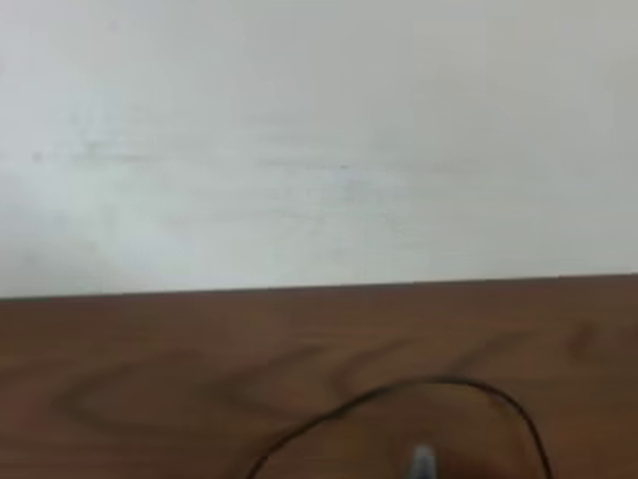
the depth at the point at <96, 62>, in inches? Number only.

18.8

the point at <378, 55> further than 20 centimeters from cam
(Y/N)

Y

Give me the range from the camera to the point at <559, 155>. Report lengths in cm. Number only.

61.5

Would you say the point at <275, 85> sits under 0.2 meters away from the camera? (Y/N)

N

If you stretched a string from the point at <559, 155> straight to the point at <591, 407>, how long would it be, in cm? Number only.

22.7

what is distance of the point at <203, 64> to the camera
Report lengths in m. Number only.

0.493

